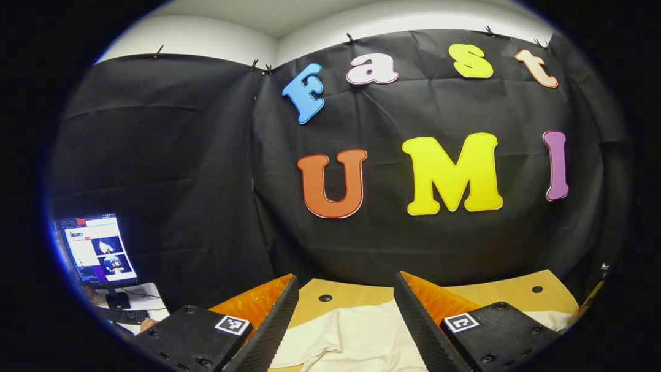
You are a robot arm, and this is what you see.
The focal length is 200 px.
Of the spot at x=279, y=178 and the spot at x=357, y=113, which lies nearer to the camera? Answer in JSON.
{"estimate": "spot at x=357, y=113"}
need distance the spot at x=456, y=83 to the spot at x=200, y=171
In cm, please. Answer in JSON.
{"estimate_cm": 114.3}
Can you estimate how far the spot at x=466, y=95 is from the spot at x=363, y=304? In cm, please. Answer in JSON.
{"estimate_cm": 93.5}
